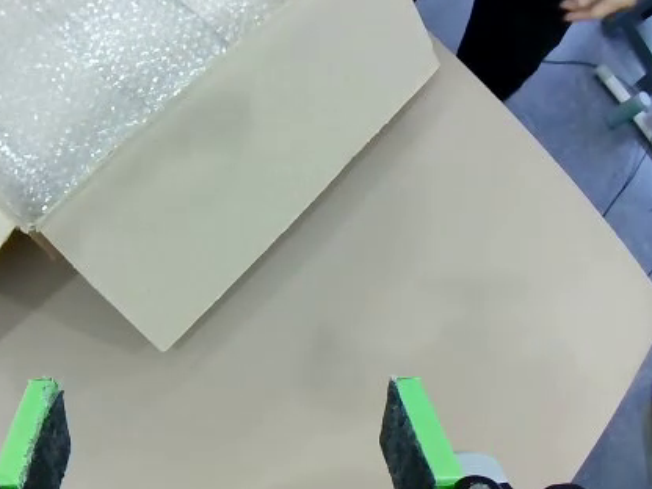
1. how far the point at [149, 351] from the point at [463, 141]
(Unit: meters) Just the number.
0.322
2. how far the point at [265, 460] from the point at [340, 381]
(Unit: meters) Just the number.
0.082
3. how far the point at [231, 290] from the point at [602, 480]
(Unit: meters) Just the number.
1.568
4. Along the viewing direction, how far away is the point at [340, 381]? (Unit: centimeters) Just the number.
42.4
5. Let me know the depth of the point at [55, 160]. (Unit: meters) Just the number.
0.390
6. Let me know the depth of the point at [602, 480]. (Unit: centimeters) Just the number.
148.5
